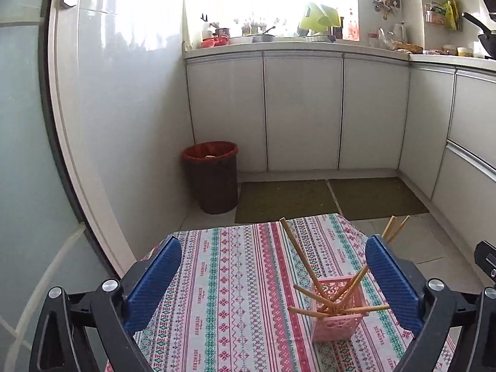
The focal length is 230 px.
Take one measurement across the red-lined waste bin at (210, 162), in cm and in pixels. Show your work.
Physical size ~ 36.9 cm
Opposite edges: (210, 141), (210, 213)
Size in pixels = 213 - 141 = 72 px
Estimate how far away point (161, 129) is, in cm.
82.1
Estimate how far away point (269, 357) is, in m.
0.281
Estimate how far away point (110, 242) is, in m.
0.361
